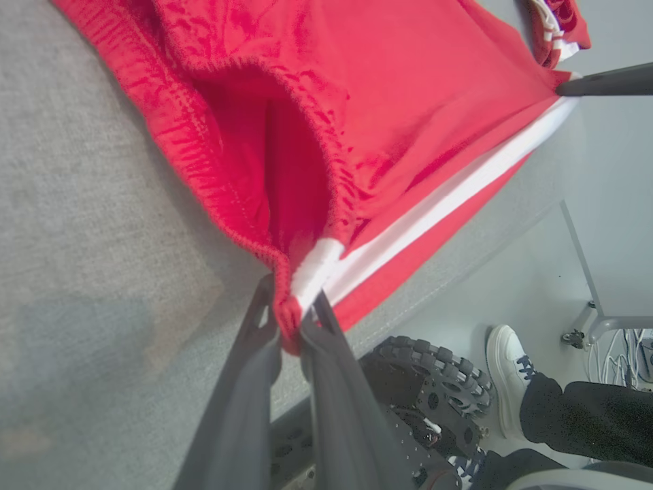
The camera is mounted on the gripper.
[request] Along the viewing direction, how far away is pixel (26,82), in centimetres? Round it.
[reply] 10 cm
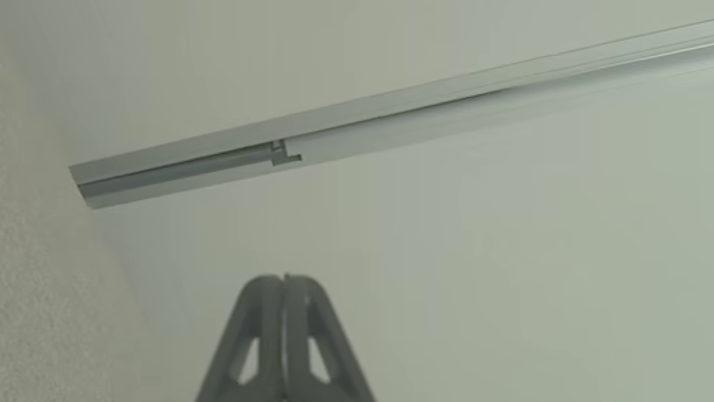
[request] Along the viewing direction, how far away is pixel (590,85), in centimetres? Round it.
[reply] 78 cm
